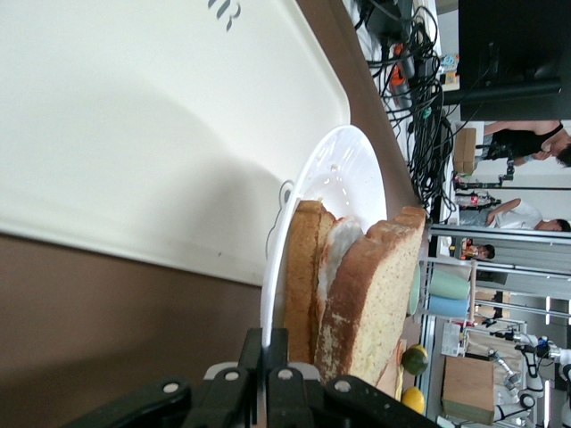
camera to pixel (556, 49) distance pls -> Approximately 30.6 in.
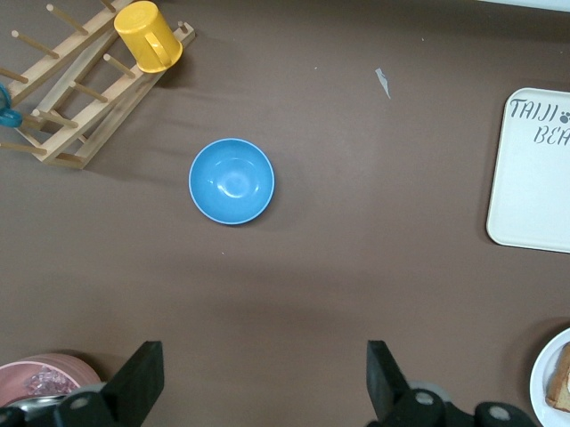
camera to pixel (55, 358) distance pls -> Approximately 22.1 in.
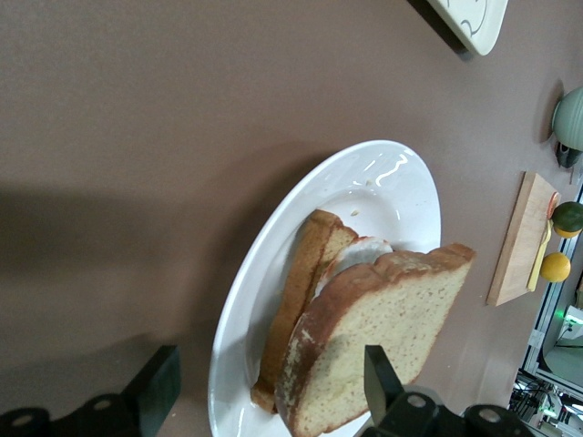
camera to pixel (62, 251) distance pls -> Approximately 5.0 in.
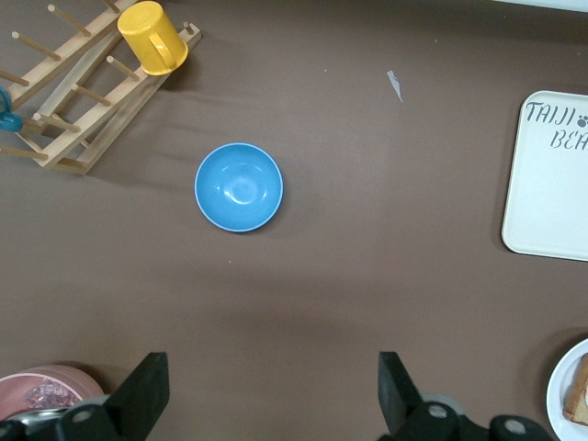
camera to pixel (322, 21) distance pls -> Approximately 22.4 in.
